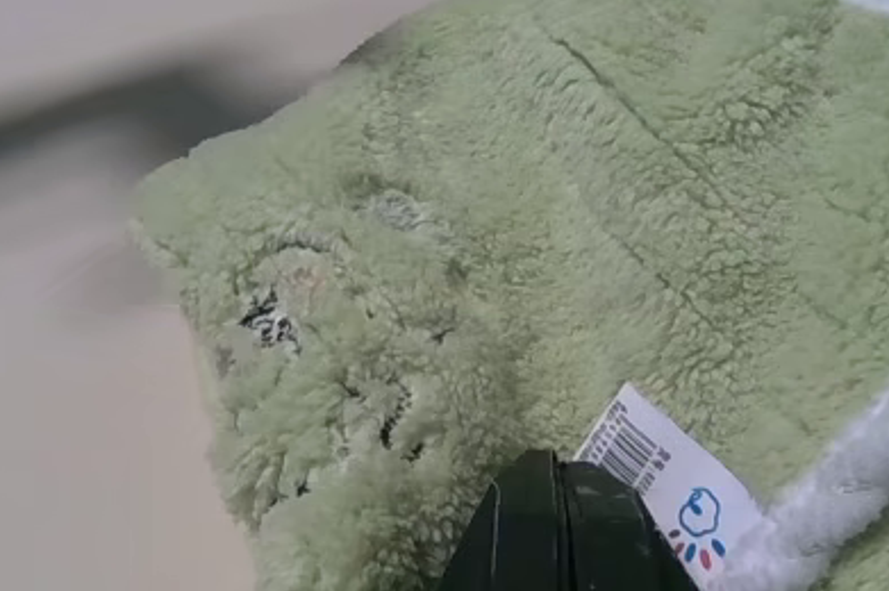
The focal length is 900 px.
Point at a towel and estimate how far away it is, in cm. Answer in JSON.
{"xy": [806, 192], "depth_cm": 12.3}
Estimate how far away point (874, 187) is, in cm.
11.7
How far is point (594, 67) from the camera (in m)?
0.15
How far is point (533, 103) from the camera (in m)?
0.15
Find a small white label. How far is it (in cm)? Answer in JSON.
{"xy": [701, 505], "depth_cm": 11.5}
